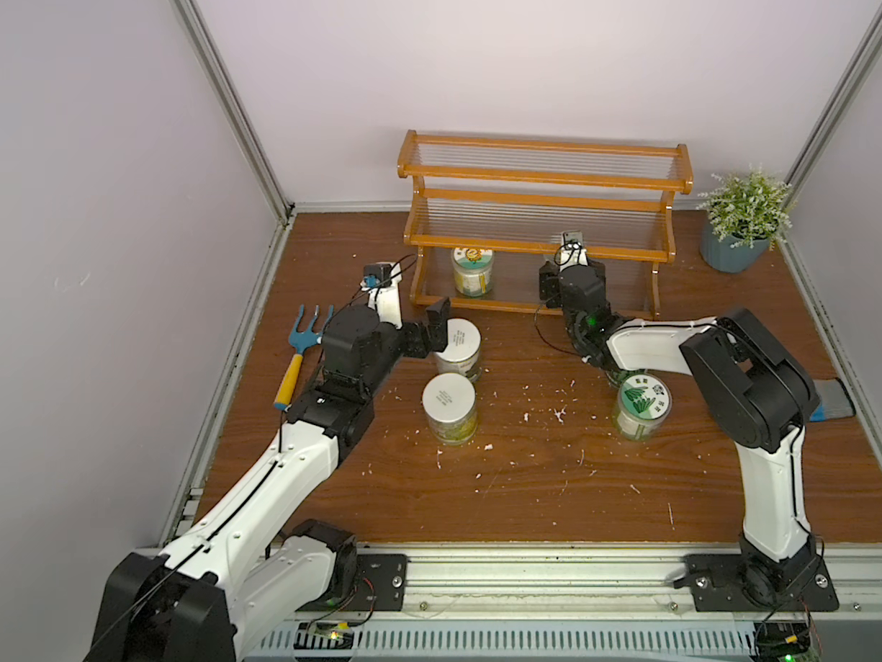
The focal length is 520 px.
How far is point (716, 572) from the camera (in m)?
0.751
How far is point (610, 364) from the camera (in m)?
0.753
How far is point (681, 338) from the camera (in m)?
0.608
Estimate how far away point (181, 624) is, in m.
0.390
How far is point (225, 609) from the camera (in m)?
0.411
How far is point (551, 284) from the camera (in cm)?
90.5
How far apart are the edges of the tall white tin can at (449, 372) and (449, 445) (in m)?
0.120
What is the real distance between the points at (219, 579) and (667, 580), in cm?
63.3
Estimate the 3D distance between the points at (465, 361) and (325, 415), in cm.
32.6
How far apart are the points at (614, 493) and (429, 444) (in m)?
0.312
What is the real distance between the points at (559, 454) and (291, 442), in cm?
46.9
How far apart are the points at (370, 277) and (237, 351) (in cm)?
53.9
